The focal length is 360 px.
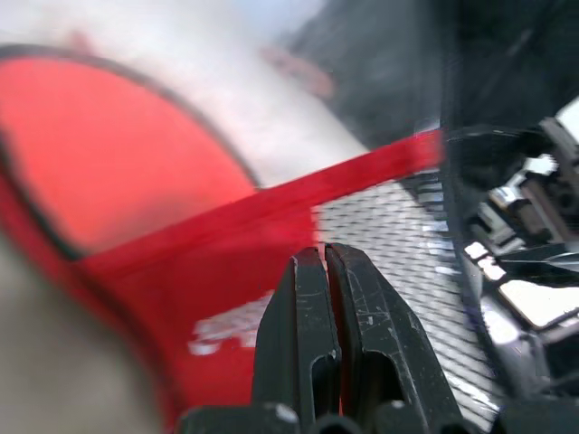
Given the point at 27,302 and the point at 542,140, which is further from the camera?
the point at 542,140

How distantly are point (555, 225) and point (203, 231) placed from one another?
0.19 metres

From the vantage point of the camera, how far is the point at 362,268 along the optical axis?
8.1 cm

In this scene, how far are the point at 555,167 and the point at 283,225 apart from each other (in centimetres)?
17.4

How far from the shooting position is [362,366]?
6.3 cm

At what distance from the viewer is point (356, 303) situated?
0.07m

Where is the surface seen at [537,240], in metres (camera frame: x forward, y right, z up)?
(0.200, 0.139, -0.012)

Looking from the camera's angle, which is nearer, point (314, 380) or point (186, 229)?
point (314, 380)

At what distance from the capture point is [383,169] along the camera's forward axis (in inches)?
4.05

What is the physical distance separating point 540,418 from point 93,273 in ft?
0.41

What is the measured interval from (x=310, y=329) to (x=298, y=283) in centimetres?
1.3

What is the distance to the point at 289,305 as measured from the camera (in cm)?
7.2

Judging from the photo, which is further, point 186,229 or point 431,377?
point 186,229

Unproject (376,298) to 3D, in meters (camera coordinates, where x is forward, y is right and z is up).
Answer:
(0.072, 0.017, -0.016)

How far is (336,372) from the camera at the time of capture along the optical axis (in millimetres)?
61

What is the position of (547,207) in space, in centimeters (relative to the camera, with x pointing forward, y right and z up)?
(19.9, 14.5, 0.7)

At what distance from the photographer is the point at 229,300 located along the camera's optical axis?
11.6cm

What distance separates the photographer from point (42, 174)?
0.14 m

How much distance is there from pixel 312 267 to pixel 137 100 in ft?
0.59

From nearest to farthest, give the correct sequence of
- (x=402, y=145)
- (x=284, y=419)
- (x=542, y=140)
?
(x=284, y=419)
(x=402, y=145)
(x=542, y=140)

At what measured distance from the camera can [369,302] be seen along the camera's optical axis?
0.07m

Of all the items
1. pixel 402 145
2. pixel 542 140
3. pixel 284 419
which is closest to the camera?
pixel 284 419

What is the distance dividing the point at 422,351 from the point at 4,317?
12.1 cm
